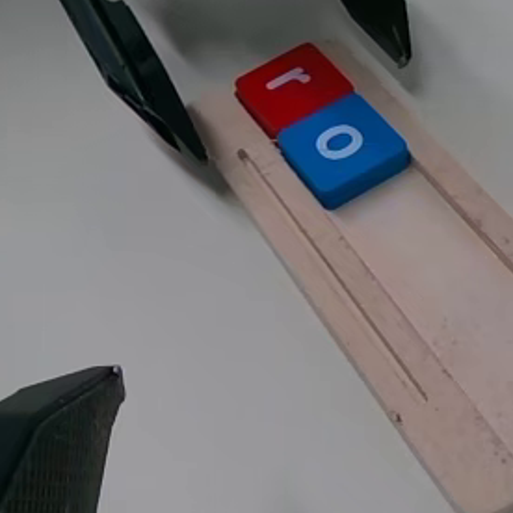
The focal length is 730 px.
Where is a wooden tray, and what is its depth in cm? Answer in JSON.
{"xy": [484, 354], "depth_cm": 20.1}
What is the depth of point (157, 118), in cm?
22.3
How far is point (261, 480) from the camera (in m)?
0.197
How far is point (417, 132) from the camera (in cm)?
24.2
